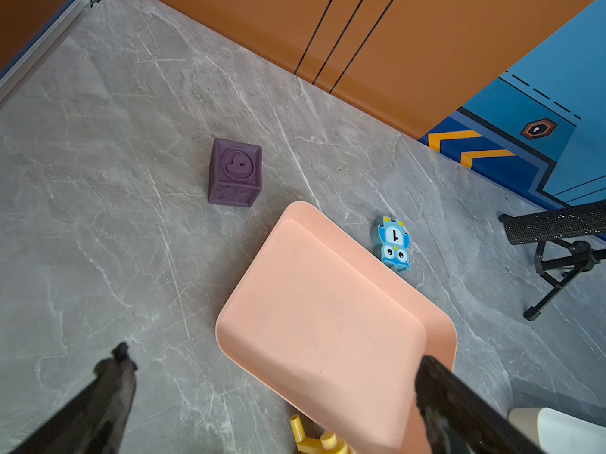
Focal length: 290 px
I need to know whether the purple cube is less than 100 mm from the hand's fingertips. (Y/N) N
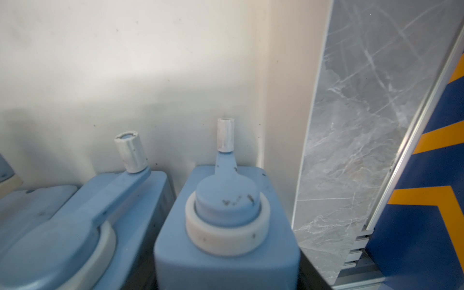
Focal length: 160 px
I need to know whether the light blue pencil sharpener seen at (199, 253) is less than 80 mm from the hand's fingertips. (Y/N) Y
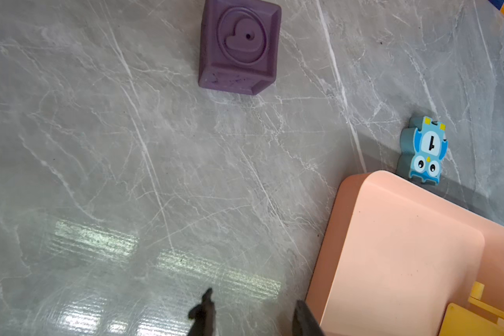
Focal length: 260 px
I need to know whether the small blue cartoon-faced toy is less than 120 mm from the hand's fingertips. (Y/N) N
